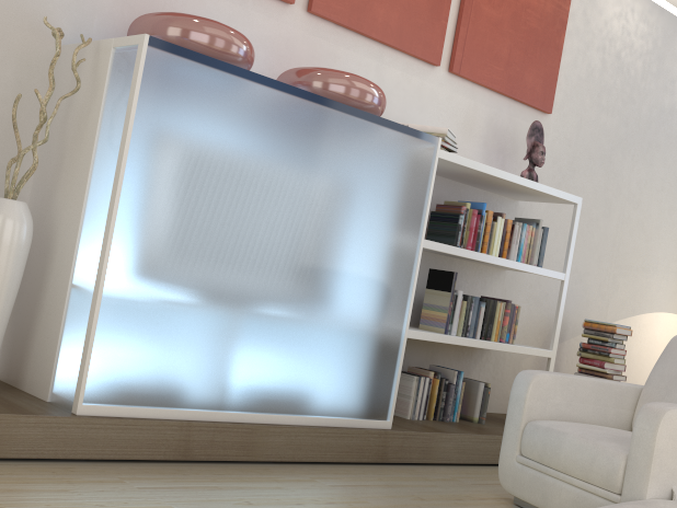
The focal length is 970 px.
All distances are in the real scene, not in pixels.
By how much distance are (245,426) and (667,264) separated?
4.68 meters

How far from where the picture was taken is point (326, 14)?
491cm

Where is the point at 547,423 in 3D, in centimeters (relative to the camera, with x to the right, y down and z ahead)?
(87, 70, 408)

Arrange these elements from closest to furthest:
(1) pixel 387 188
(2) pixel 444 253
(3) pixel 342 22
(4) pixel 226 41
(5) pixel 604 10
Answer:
(4) pixel 226 41
(1) pixel 387 188
(3) pixel 342 22
(2) pixel 444 253
(5) pixel 604 10

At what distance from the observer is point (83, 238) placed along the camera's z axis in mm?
3590

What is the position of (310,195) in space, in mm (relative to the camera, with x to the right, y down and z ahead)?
(-119, -247, 4096)

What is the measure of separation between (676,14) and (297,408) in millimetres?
4772

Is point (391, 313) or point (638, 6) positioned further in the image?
point (638, 6)

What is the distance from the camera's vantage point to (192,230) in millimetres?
3699

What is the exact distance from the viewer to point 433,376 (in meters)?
5.23

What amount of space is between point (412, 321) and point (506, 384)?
1.05 m

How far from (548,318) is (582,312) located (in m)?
0.39

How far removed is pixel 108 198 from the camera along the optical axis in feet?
11.5

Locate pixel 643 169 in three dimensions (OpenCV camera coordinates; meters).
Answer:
(2.21, -0.62, 7.19)

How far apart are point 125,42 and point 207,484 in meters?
1.65

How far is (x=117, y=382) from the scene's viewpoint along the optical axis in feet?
11.6

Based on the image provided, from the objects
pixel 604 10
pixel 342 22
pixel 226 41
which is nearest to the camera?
pixel 226 41

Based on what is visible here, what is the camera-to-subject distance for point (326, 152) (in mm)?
4137

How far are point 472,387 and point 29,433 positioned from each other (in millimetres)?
2884

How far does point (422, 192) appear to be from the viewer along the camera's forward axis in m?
4.57

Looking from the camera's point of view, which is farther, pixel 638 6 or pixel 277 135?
pixel 638 6

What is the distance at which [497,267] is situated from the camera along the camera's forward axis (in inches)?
239

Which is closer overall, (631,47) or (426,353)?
(426,353)
